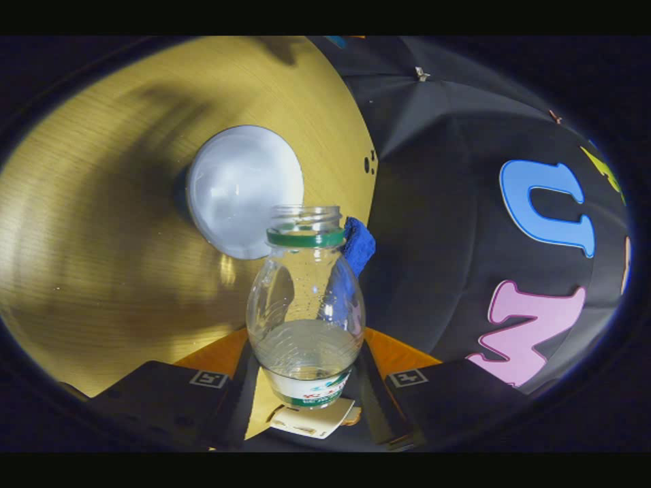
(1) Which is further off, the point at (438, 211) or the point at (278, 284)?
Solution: the point at (438, 211)
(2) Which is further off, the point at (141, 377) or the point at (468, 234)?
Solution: the point at (468, 234)
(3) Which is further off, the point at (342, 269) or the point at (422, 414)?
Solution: the point at (342, 269)
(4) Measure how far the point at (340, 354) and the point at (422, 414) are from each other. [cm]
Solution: approx. 5.6 centimetres
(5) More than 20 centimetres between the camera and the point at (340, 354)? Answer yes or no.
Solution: no
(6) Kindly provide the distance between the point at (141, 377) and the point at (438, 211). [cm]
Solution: approx. 56.1 centimetres
